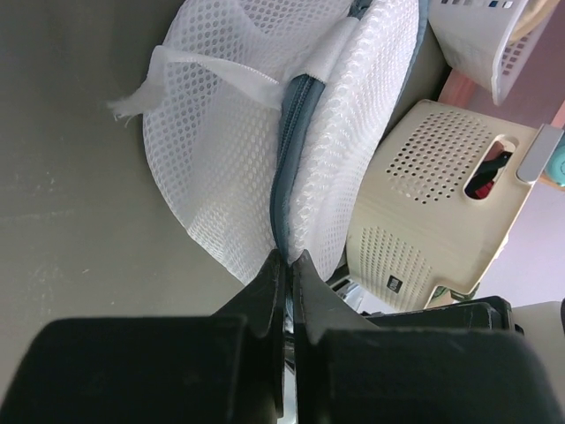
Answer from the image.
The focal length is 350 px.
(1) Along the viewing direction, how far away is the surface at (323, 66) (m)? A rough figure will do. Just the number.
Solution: 0.12
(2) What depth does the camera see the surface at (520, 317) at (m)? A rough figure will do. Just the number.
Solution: 0.17
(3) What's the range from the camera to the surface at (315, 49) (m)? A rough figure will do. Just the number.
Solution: 0.13
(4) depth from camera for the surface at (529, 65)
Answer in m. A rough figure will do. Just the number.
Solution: 0.54
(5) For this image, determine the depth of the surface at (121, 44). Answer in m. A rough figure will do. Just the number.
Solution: 0.16
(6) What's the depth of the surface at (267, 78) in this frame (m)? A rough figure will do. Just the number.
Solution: 0.13
